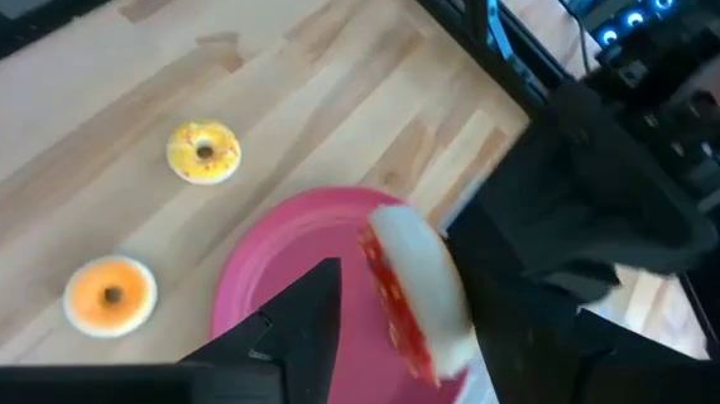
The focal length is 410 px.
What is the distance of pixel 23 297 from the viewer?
0.248m

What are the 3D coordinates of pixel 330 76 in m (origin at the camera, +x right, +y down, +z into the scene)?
(-0.026, -0.112, 0.369)

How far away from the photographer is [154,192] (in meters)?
0.290

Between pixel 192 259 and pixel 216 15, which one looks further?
pixel 216 15

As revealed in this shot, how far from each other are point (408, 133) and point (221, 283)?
0.212 metres

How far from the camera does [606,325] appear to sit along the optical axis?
6.7 cm

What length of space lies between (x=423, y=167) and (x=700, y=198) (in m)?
0.277

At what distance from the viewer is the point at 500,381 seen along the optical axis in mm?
86

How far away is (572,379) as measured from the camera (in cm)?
6.1

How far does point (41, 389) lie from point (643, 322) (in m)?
0.528

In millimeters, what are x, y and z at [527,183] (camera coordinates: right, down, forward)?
(48, -5, 117)

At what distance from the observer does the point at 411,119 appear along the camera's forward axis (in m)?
0.388

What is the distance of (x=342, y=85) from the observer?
371mm

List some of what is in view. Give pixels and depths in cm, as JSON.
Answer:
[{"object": "red-and-white donut", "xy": [413, 294], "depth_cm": 9.6}, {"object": "plate", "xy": [276, 269], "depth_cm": 29.8}]

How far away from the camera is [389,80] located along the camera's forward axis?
392 mm

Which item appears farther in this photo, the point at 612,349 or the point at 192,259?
the point at 192,259

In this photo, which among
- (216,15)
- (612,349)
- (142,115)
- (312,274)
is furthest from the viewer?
(216,15)

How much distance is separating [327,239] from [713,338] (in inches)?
9.18
